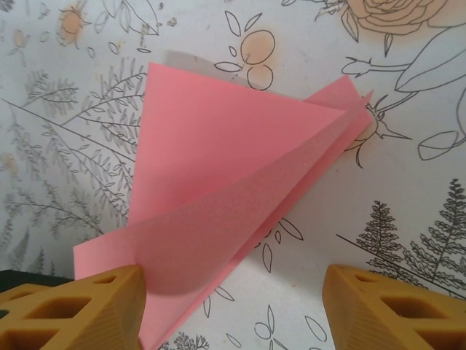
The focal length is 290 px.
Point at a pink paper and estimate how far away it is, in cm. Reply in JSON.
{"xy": [230, 153], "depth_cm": 10.1}
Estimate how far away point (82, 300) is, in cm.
7.2
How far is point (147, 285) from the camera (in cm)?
9.8
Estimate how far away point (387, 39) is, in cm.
7.9
